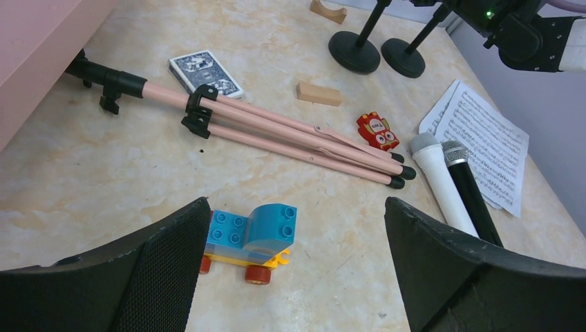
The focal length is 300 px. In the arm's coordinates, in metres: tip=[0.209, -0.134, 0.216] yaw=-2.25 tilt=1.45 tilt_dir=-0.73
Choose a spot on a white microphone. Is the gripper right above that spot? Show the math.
White microphone: at (426, 149)
Where the gripper would land: (225, 284)
Error right in the image ~ 0.289 m
Error up in the image ~ 0.223 m
Image right, in the arm's axes = (cos(yaw), sin(yaw)) = (cos(-2.25), sin(-2.25)) = (-0.628, -0.778)
Image up, in the arm's axes = (-sin(yaw), cos(yaw)) = (0.778, -0.628)
Move = error right * image right + error up * image up = 0.289 * (-0.628, -0.778) + 0.223 * (0.778, -0.628) = (-0.008, -0.365) m
Goal = tip + move = (0.209, -0.134) + (-0.008, -0.365) = (0.201, -0.499) m
Length of the move = sqrt((-0.008)**2 + (-0.365)**2) = 0.365 m
Lined up (within 0.02 m)? 0.365 >= 0.02, so no
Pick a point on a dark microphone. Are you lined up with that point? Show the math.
Dark microphone: at (455, 149)
Where the gripper would land: (225, 284)
Error right in the image ~ 0.349 m
Error up in the image ~ 0.234 m
Image right, in the arm's axes = (cos(yaw), sin(yaw)) = (cos(-2.25), sin(-2.25)) = (-0.628, -0.778)
Image up, in the arm's axes = (-sin(yaw), cos(yaw)) = (0.778, -0.628)
Move = error right * image right + error up * image up = 0.349 * (-0.628, -0.778) + 0.234 * (0.778, -0.628) = (-0.037, -0.418) m
Goal = tip + move = (0.209, -0.134) + (-0.037, -0.418) = (0.172, -0.552) m
Length of the move = sqrt((-0.037)**2 + (-0.418)**2) = 0.420 m
Lined up (within 0.02 m)? 0.420 >= 0.02, so no
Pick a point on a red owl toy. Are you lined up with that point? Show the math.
Red owl toy: at (375, 131)
Where the gripper would land: (225, 284)
Error right in the image ~ 0.208 m
Error up in the image ~ 0.248 m
Image right, in the arm's axes = (cos(yaw), sin(yaw)) = (cos(-2.25), sin(-2.25)) = (-0.628, -0.778)
Image up, in the arm's axes = (-sin(yaw), cos(yaw)) = (0.778, -0.628)
Move = error right * image right + error up * image up = 0.208 * (-0.628, -0.778) + 0.248 * (0.778, -0.628) = (0.062, -0.318) m
Goal = tip + move = (0.209, -0.134) + (0.062, -0.318) = (0.271, -0.452) m
Length of the move = sqrt(0.062**2 + (-0.318)**2) = 0.324 m
Lined up (within 0.02 m)? 0.324 >= 0.02, so no
